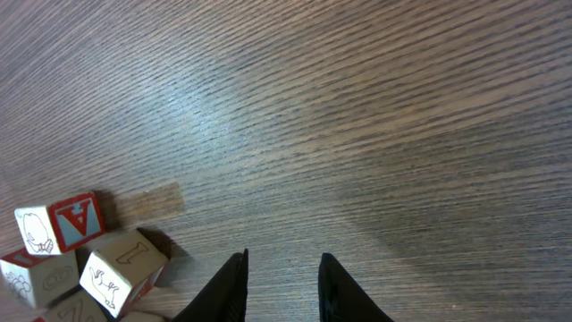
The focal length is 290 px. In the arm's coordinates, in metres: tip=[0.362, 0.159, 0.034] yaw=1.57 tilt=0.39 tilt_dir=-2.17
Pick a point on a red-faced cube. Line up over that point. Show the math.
Red-faced cube: pixel (60, 224)
Spot straight below the gripper: (313, 215)
Offset right in the picture ≈ -0.140 m
Offset up in the picture ≈ -0.016 m
Picture right, in the arm's axes = (cos(yaw), sin(yaw)) = (cos(1.57), sin(1.57)) = (0.001, 1.000)
Picture up, in the arm's axes = (-sin(yaw), cos(yaw)) = (-1.000, 0.001)
Move = offset right × picture right + offset up × picture up = -0.140 × (0.001, 1.000) + (-0.016) × (-1.000, 0.001) = (0.016, -0.140) m
New position = tip + move = (0.362, 0.159) + (0.016, -0.140) = (0.378, 0.019) m
Distance to move = √(0.016² + (-0.140)²) = 0.141 m
Lined up before moving (within 0.02 m)? 0.141 ≥ 0.02, so no
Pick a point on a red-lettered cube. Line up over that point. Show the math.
Red-lettered cube: pixel (126, 264)
Spot straight below the gripper: (313, 215)
Offset right in the picture ≈ -0.098 m
Offset up in the picture ≈ -0.033 m
Picture right, in the arm's axes = (cos(yaw), sin(yaw)) = (cos(1.57), sin(1.57)) = (0.001, 1.000)
Picture up, in the arm's axes = (-sin(yaw), cos(yaw)) = (-1.000, 0.001)
Move = offset right × picture right + offset up × picture up = -0.098 × (0.001, 1.000) + (-0.033) × (-1.000, 0.001) = (0.033, -0.098) m
New position = tip + move = (0.362, 0.159) + (0.033, -0.098) = (0.395, 0.061) m
Distance to move = √(0.033² + (-0.098)²) = 0.103 m
Lined up before moving (within 0.02 m)? 0.103 ≥ 0.02, so no
